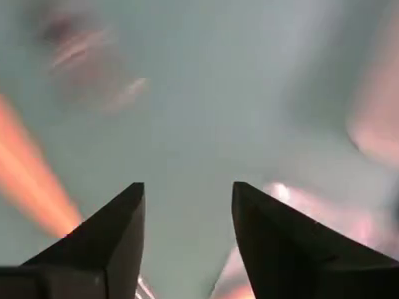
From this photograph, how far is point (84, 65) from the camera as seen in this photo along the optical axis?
0.176 metres

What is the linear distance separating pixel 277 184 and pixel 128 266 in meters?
0.226

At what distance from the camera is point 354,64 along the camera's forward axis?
293 millimetres

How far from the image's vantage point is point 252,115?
0.824 ft

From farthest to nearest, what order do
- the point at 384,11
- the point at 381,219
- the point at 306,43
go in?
the point at 381,219 > the point at 384,11 > the point at 306,43

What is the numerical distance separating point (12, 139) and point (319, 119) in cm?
24.0

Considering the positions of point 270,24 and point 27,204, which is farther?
point 270,24

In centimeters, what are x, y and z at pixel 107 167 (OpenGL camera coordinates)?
(-5.8, -1.1, -20.1)

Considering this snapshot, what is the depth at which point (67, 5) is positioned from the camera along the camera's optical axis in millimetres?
163

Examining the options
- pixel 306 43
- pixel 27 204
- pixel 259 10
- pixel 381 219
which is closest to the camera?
pixel 27 204

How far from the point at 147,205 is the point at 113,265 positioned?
167 millimetres

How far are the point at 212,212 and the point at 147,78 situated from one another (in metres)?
0.118

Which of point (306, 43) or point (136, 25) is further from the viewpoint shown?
point (306, 43)

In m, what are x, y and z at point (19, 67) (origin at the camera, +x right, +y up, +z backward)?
(-0.094, 0.043, -0.159)

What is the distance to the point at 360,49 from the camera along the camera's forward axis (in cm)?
29.1

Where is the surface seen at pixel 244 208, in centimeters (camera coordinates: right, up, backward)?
(1.3, -1.7, -9.7)

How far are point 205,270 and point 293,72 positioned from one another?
0.570ft

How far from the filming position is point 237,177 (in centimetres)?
26.1

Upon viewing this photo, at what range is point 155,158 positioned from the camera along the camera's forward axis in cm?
21.7

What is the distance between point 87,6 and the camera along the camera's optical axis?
6.62 inches

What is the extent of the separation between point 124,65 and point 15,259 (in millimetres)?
133

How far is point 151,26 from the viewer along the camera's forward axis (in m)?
0.191

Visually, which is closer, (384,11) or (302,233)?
(302,233)
